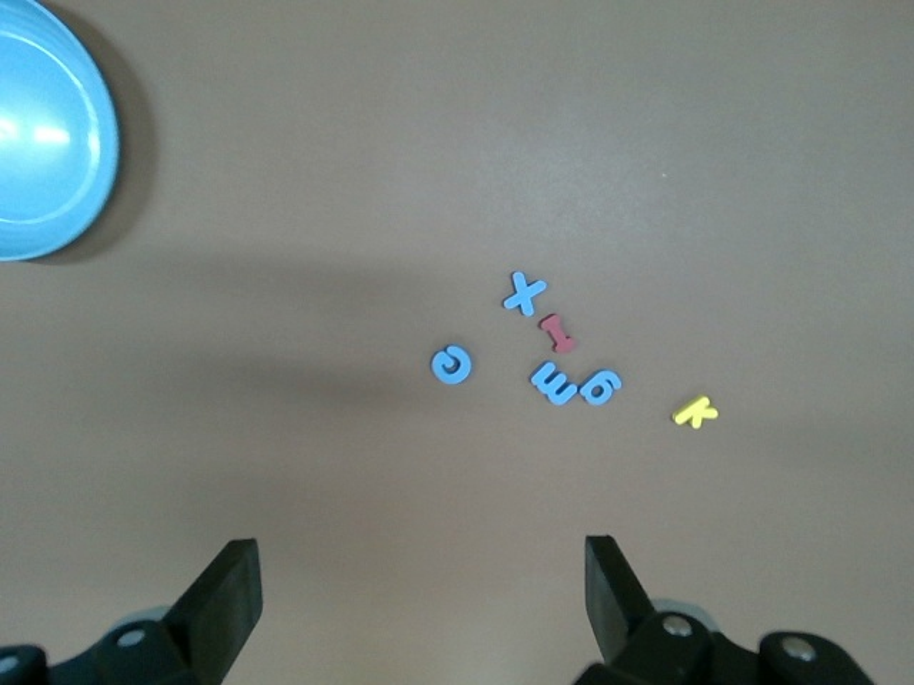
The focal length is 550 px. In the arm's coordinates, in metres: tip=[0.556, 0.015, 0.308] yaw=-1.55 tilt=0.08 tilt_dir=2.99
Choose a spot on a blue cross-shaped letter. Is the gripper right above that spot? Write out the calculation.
Blue cross-shaped letter: at (524, 291)
Spot straight below the gripper: (448, 344)
Gap right in the image ≈ 0.063 m
Gap up in the image ≈ 0.044 m
Image right, in the arm's axes = (cos(yaw), sin(yaw)) = (cos(-1.55), sin(-1.55)) = (0.021, -1.000)
Image up, in the arm's axes = (-sin(yaw), cos(yaw)) = (1.000, 0.021)
Move = gap right × image right + gap up × image up = 0.063 × (0.021, -1.000) + 0.044 × (1.000, 0.021) = (0.045, -0.062) m
New position = tip + move = (0.556, 0.015) + (0.045, -0.062) = (0.601, -0.047) m
Distance to move = √(0.045² + (-0.062)²) = 0.077 m
Lined up (within 0.02 m)? 0.077 ≥ 0.02, so no
